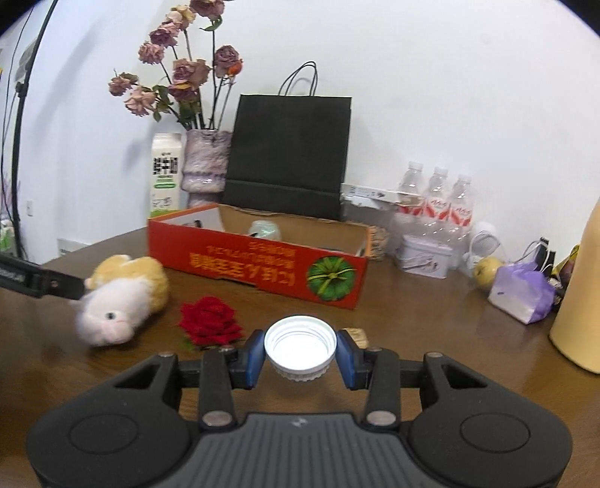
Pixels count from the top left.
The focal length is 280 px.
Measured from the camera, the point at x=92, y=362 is 7 inches away.
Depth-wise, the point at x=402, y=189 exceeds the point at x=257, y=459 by 22 inches.
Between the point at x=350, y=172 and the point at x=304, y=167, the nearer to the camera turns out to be the point at x=304, y=167.
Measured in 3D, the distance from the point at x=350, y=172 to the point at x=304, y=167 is 6 inches.
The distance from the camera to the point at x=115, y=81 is 18 inches.
